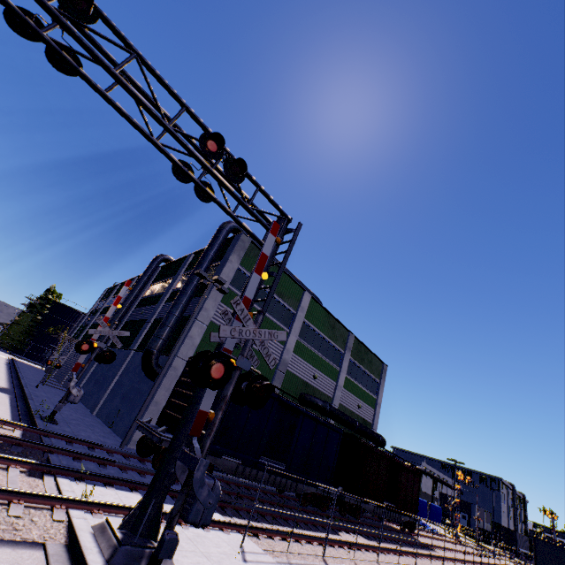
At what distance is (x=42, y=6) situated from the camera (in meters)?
5.32

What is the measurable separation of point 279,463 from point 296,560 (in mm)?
9496

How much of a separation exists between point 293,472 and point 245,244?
15.0m

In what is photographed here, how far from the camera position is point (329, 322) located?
27928 mm

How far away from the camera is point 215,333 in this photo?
22.3 ft

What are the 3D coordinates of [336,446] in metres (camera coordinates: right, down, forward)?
(3.50, 10.61, 18.39)

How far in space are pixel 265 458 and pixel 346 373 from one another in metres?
13.6

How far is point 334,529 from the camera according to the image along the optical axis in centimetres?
1483

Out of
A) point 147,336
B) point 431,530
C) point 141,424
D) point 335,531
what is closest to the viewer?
point 141,424

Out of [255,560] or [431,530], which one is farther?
[431,530]

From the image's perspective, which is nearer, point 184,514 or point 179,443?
point 184,514

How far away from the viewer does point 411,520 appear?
24.4 metres

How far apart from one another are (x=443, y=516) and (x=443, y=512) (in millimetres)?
902

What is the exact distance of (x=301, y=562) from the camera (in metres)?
9.00

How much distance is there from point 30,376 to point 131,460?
24.3 metres

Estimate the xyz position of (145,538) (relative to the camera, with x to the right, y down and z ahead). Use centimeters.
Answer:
(-269, 503, 554)

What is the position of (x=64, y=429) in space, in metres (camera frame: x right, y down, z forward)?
(-9.94, 6.70, 12.91)

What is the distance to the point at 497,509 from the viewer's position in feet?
250

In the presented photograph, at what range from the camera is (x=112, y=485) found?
839 cm

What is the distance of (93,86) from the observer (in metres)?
6.45

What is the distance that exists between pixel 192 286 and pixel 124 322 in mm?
15226

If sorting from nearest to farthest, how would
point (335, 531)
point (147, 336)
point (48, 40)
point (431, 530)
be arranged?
1. point (48, 40)
2. point (335, 531)
3. point (147, 336)
4. point (431, 530)

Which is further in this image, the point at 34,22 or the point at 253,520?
the point at 253,520
